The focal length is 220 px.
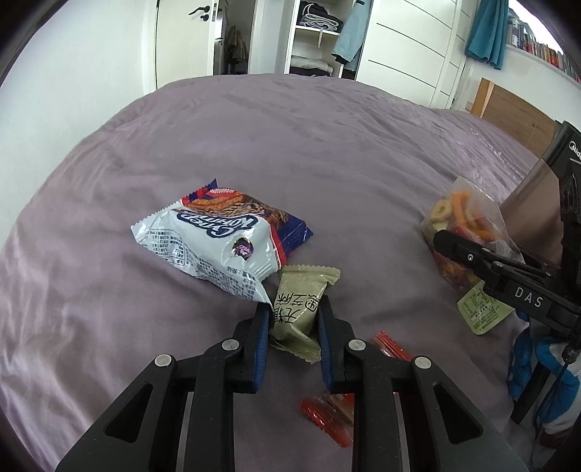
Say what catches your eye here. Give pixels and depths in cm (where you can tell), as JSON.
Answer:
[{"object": "brown box wall", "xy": [534, 203]}, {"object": "small olive-green snack packet", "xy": [298, 309], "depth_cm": 9.6}, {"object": "purple bedspread", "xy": [327, 145], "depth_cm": 25.4}]

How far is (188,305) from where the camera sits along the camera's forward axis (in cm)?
10.7

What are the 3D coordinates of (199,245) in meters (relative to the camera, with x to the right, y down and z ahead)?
(-0.040, 0.000, 0.093)

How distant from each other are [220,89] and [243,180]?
451 millimetres

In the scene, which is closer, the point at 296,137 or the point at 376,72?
the point at 296,137

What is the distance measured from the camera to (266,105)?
1.146 ft

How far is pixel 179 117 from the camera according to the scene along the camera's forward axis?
28.7 cm

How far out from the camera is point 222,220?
10.5 centimetres

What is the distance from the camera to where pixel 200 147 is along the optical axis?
214 millimetres

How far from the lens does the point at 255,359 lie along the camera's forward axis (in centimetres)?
6.8

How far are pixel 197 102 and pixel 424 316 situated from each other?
0.487m

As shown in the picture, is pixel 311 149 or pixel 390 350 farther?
pixel 311 149

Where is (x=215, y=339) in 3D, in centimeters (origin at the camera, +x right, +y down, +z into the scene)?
(-3.7, 4.7, 9.8)

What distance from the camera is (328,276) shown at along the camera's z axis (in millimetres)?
112

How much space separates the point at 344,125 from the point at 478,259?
30.4cm

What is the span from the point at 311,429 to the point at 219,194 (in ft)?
0.439

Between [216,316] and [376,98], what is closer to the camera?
[216,316]

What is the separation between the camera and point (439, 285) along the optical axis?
0.453 ft
